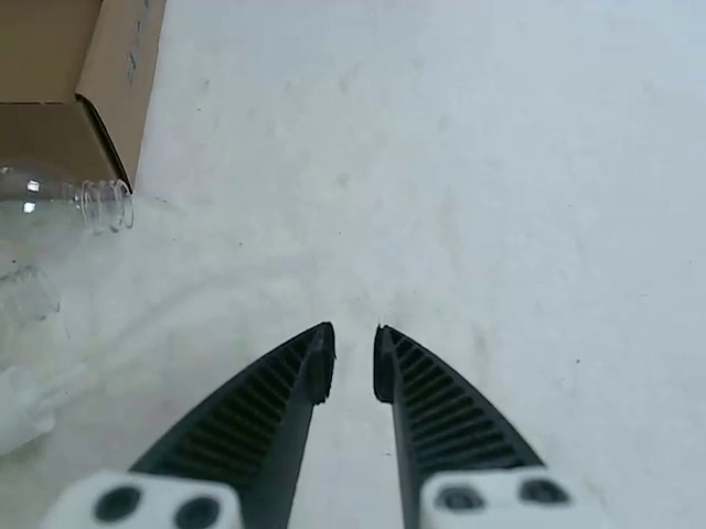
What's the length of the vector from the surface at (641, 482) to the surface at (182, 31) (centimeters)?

34.0 centimeters.

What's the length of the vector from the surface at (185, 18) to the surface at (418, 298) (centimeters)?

22.3 centimeters.

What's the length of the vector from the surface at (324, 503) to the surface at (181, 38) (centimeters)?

26.7 centimeters.

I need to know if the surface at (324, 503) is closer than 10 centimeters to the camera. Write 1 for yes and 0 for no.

0

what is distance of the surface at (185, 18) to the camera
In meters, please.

0.305 meters.

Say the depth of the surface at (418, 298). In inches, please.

9.7 inches.

